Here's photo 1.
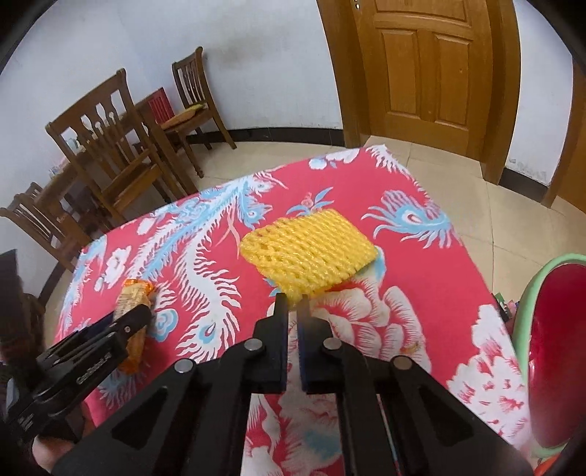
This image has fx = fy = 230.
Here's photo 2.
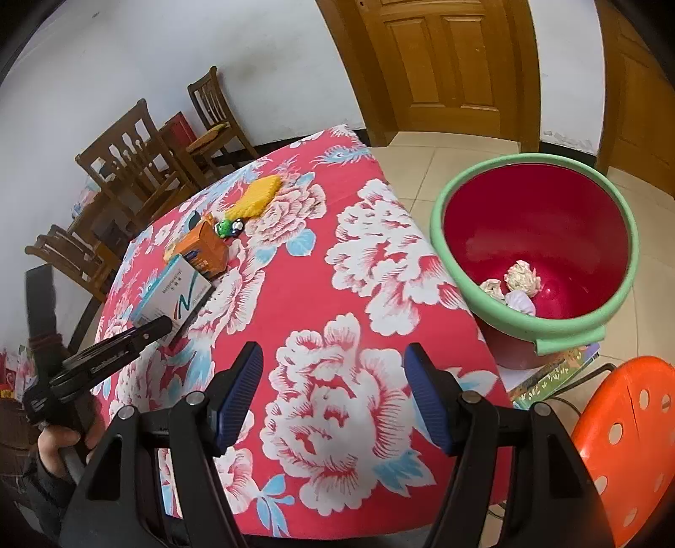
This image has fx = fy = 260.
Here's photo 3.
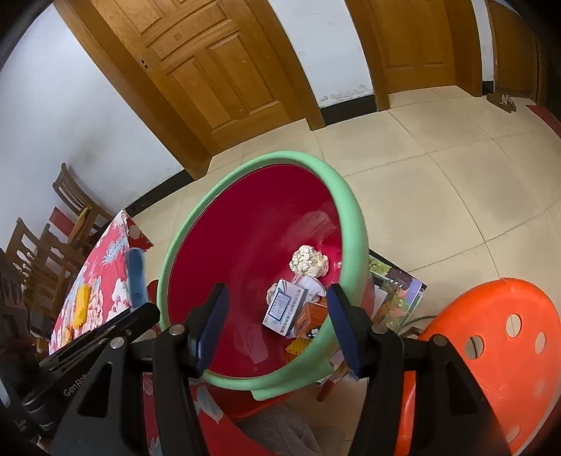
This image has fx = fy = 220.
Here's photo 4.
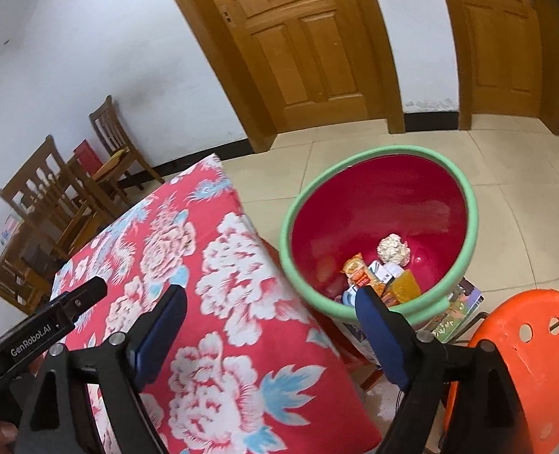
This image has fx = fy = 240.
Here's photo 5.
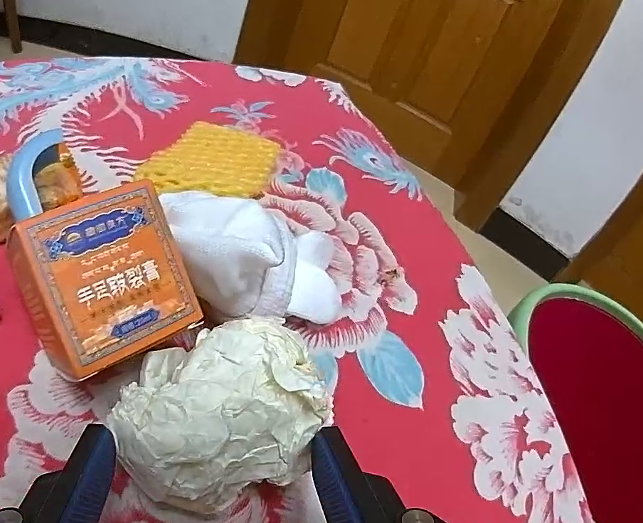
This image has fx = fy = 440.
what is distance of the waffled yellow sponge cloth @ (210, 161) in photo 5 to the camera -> The depth is 22.2 centimetres.
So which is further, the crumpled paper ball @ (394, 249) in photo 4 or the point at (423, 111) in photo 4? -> The point at (423, 111) in photo 4 lies farther out.
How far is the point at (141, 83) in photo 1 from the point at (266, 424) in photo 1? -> 274.0 centimetres
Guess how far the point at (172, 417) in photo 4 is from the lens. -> Looks like 16.5 centimetres.
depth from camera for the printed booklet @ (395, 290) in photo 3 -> The camera is 34.2 centimetres from the printed booklet @ (395, 290) in photo 3.
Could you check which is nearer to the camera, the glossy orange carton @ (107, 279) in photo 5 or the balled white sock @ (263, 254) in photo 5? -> The glossy orange carton, by the look of it.
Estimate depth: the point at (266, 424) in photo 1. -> 11.0 centimetres, roughly.
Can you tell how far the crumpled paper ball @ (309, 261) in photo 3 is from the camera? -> Roughly 38.8 centimetres.
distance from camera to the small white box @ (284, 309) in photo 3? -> 34.8 centimetres.
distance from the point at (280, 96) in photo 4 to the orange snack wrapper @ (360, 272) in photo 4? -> Around 140.5 centimetres, point to point.
